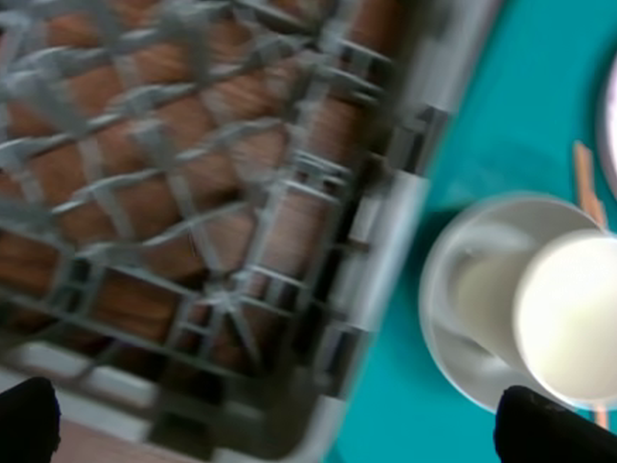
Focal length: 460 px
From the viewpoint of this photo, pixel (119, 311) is 10.2 inches away.
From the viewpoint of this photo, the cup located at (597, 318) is 8.4 inches away.
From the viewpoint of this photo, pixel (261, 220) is 10.6 inches away.
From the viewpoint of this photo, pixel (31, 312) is 9.7 inches away.
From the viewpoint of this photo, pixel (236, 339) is 10.4 inches away.
